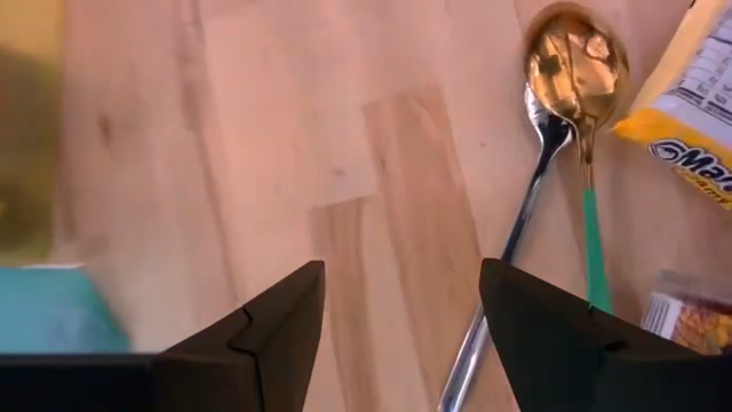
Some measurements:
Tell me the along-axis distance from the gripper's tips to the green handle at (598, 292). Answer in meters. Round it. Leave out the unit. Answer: 0.05
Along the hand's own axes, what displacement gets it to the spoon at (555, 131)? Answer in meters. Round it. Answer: 0.08 right / 0.03 up / 0.07 forward
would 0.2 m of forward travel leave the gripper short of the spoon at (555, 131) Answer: No.
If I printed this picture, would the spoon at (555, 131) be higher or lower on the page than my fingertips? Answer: Higher.
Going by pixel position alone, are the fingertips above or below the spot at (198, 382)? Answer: Above.
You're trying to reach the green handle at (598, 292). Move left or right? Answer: right
